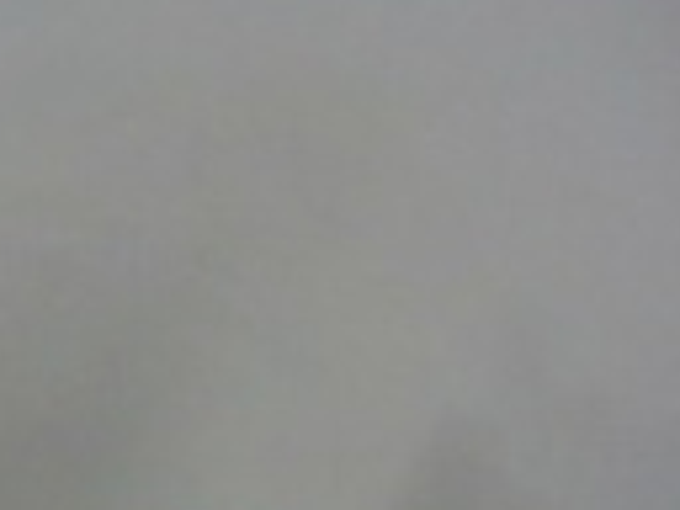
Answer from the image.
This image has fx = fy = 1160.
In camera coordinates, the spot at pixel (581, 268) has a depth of 20.8cm.
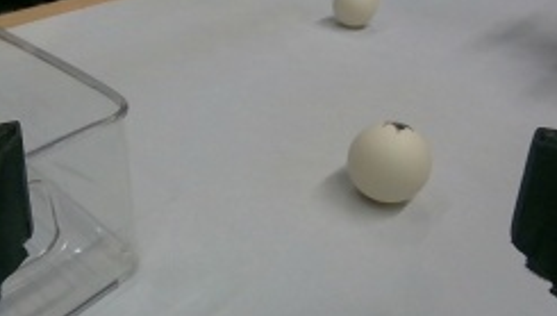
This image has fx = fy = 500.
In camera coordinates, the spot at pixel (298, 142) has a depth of 30.1cm.
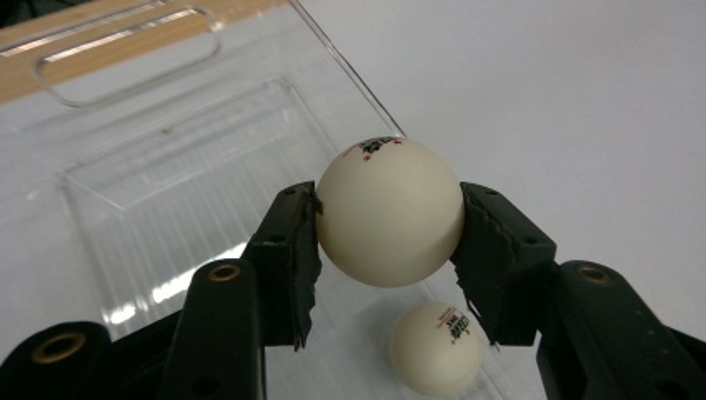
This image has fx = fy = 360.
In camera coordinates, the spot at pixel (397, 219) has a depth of 8.7cm.
